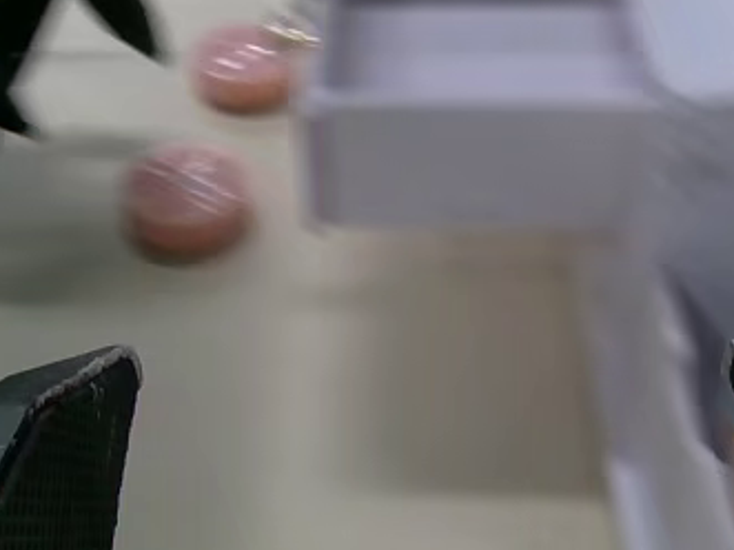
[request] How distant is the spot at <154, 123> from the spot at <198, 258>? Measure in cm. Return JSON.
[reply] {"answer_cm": 10.0}
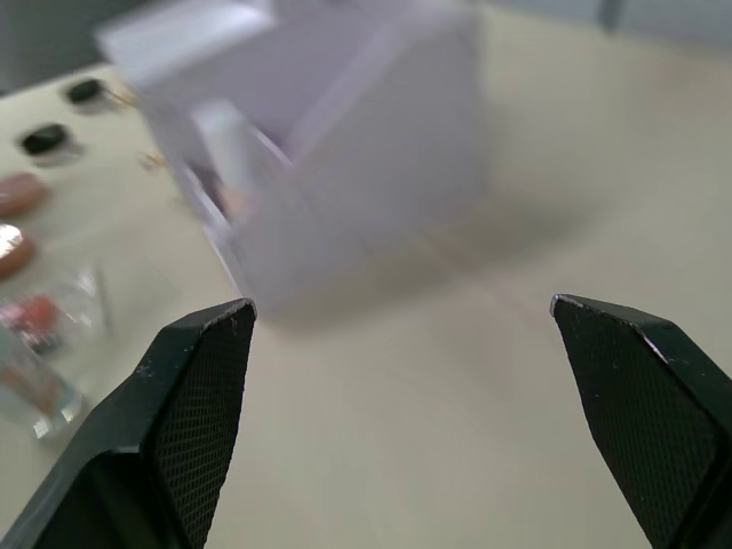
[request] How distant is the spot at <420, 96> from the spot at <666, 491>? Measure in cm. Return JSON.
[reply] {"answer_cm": 23.4}
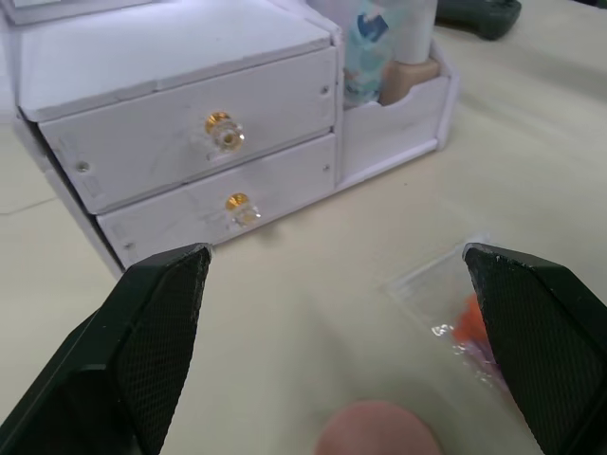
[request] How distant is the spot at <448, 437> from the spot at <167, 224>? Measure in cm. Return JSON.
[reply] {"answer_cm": 18.3}
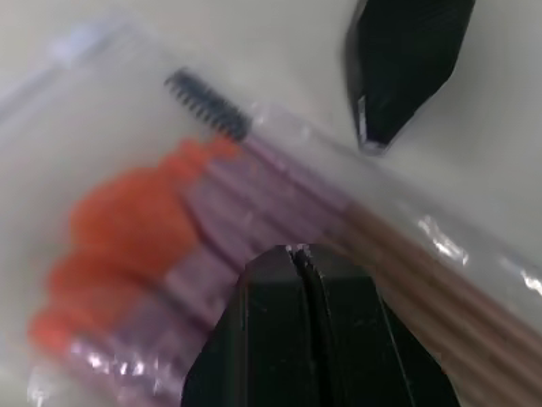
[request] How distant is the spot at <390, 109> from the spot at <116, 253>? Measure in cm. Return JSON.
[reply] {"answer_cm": 7.5}
